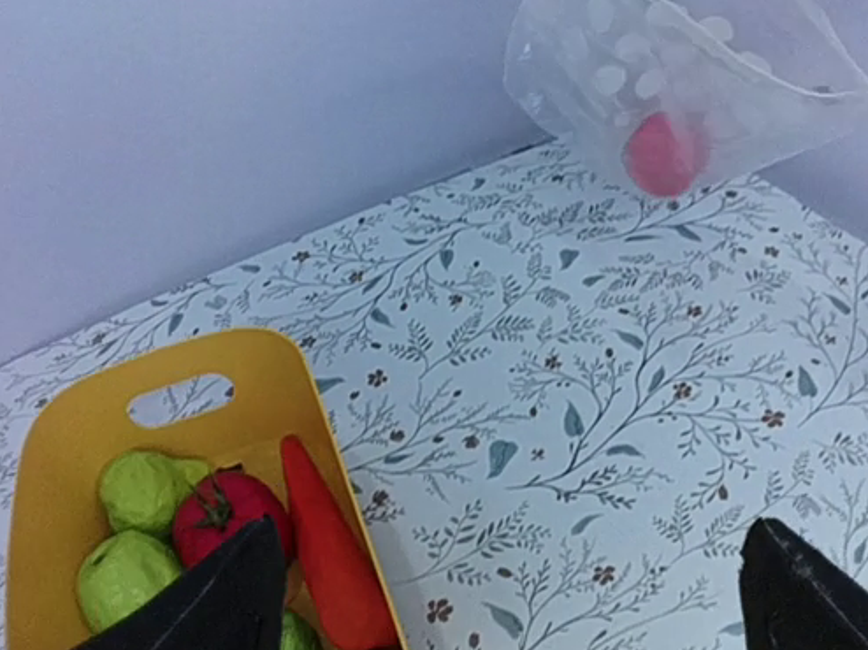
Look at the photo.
Suppose the right side of the image were blacked out. Would the part of the yellow basket located at (85, 429) be hidden?
no
If the red tomato located at (229, 499) were slid straight up to the top edge of the photo, would it still be in the right half?
no
For someone behind the camera facing the same way, is the red tomato located at (229, 499) on their left-hand side?
yes
